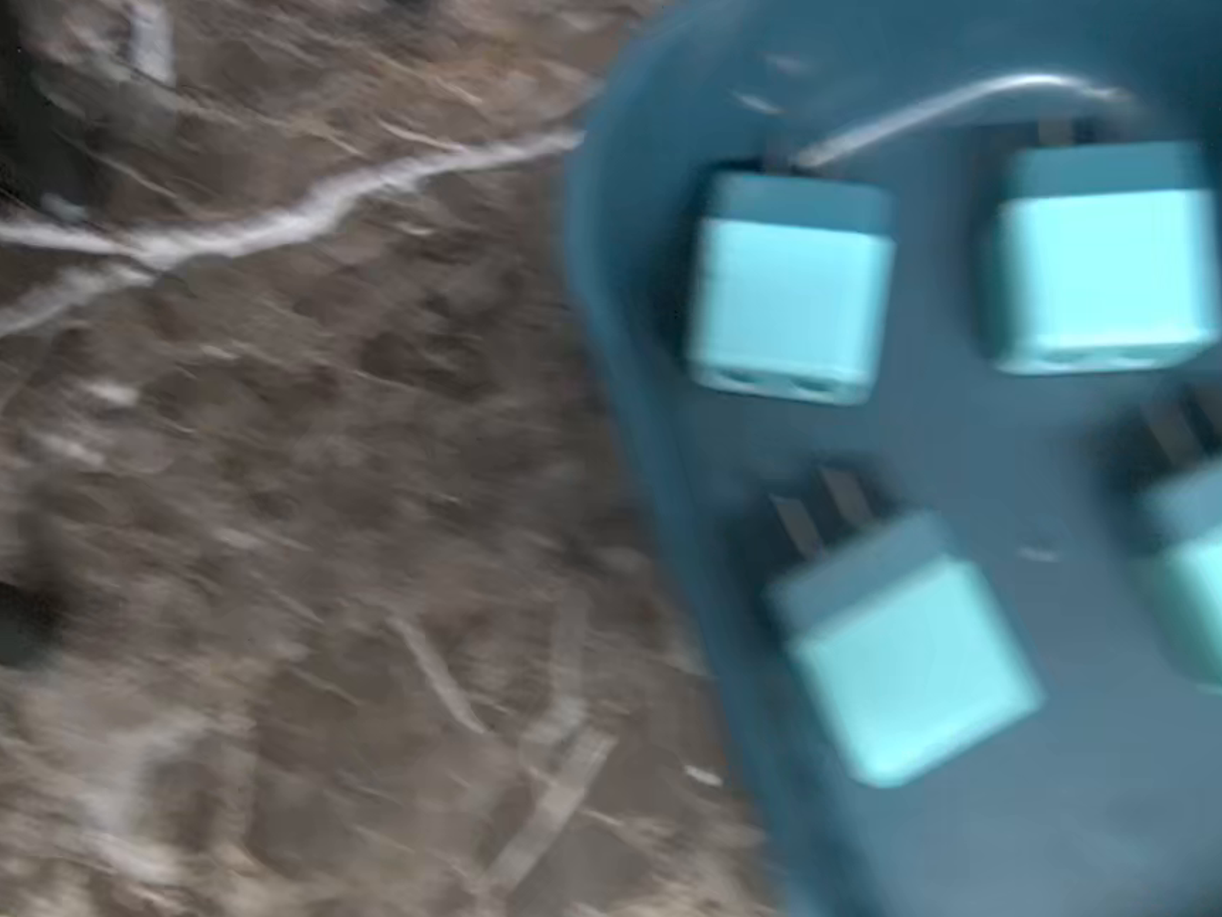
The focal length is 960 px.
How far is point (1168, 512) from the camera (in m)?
0.204
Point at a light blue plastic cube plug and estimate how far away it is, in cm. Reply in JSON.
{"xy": [788, 301], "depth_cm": 21.8}
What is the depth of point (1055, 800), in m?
0.221
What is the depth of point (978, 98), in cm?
24.7
